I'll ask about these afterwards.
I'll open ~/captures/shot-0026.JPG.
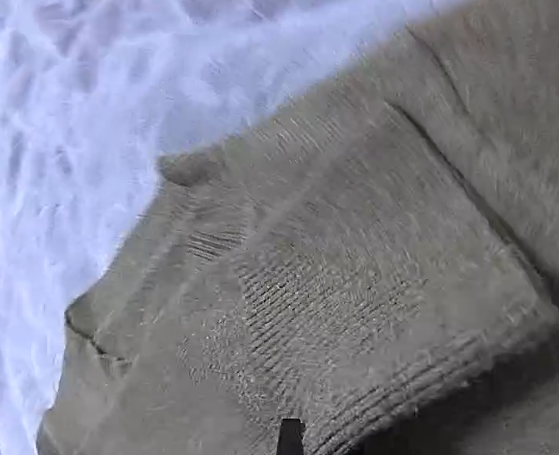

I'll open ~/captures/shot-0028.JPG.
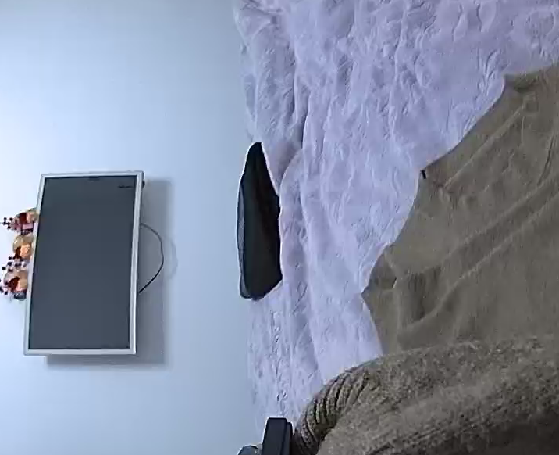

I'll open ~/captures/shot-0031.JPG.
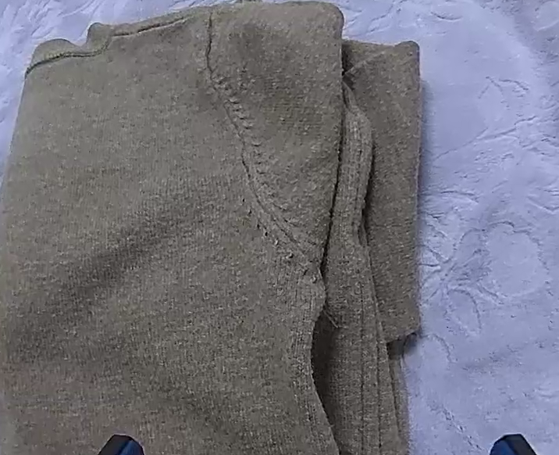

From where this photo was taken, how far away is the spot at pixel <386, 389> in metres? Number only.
0.188
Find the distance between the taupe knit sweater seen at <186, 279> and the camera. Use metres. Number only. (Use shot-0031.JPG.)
0.200
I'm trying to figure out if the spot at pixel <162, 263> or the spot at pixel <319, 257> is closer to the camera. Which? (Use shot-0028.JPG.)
spot at pixel <319, 257>
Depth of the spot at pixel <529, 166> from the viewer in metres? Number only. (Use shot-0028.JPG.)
0.300
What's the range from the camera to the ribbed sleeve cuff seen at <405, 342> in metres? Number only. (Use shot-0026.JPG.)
0.101
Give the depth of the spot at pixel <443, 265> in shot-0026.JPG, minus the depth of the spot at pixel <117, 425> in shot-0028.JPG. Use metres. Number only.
-1.468
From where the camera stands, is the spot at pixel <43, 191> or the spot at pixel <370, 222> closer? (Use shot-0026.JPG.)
spot at pixel <370, 222>
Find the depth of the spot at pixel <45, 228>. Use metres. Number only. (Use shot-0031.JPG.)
0.221
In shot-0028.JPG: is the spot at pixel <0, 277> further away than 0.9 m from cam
yes
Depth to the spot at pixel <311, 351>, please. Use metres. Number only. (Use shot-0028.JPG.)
0.726
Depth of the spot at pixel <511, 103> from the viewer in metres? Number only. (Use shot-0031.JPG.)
0.242
